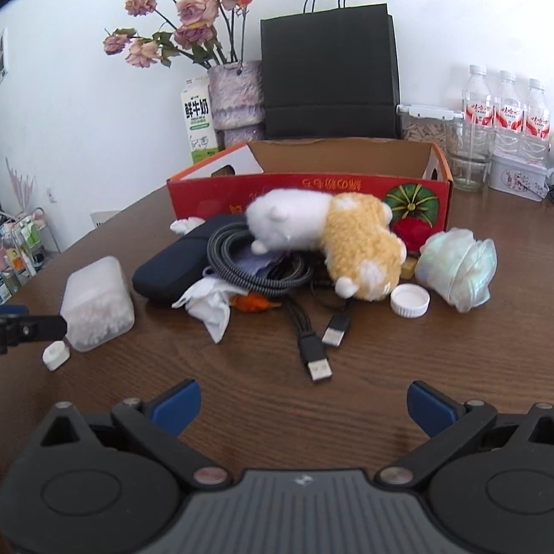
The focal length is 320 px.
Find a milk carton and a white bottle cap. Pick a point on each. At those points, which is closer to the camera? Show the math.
Milk carton: at (197, 119), depth ~ 60.9 cm
White bottle cap: at (409, 299), depth ~ 23.1 cm
Comparison: 23.1 < 60.9
Closer: white bottle cap
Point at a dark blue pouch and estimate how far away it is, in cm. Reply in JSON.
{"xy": [175, 264], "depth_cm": 25.9}
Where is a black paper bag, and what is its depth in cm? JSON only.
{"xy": [329, 73], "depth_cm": 45.2}
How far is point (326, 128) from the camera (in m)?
0.524
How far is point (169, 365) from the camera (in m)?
0.214
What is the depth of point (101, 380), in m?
0.205
